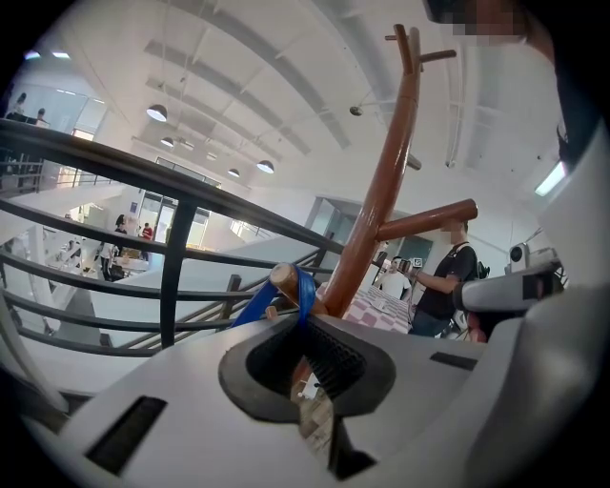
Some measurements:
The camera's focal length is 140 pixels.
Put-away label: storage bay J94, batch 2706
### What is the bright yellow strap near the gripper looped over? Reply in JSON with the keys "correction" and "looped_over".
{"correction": "The strap is blue, not yellow", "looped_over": "a wooden peg"}

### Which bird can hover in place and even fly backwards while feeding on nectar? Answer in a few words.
The hummingbird

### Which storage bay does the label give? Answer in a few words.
Bay J94

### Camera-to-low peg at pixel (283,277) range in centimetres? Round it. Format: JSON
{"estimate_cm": 10}

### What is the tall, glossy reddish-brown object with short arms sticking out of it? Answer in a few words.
A wooden coat rack

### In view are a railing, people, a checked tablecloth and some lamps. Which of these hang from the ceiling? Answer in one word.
Lamps

